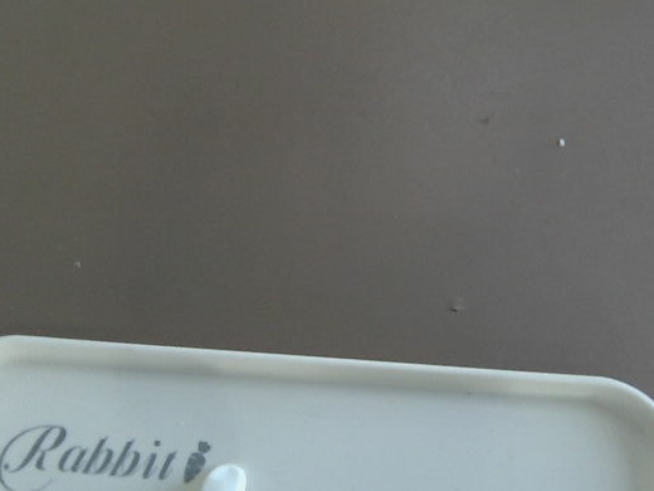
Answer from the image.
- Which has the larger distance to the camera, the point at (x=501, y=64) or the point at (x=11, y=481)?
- The point at (x=501, y=64).
